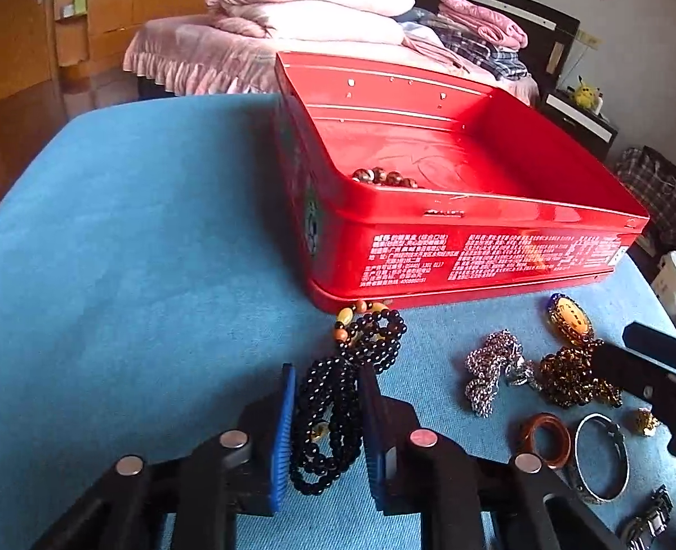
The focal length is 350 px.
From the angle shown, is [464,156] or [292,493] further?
[464,156]

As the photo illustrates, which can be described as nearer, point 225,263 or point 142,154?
point 225,263

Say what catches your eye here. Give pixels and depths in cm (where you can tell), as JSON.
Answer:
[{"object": "red tin", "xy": [473, 250], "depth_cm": 14.6}, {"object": "black bead necklace", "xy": [332, 408]}, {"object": "blue counter", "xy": [112, 261], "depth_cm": 15.7}]

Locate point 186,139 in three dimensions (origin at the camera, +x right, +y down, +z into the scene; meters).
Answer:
(-0.125, -0.115, 0.255)

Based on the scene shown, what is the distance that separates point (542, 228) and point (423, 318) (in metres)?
0.075

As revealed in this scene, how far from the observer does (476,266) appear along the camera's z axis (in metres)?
0.156

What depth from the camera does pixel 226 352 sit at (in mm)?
136

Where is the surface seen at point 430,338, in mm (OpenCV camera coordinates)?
(44, 30, 158)

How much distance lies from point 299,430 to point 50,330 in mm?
129

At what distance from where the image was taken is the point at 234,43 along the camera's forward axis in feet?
2.874

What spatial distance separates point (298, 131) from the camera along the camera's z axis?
16.0cm

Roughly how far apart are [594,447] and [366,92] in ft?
1.089

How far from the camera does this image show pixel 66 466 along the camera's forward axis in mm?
86

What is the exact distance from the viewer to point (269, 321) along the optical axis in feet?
0.494

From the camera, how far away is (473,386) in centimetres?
13.6

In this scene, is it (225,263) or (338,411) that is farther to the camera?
(225,263)

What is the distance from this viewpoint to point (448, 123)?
0.343 metres

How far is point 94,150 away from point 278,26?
877mm
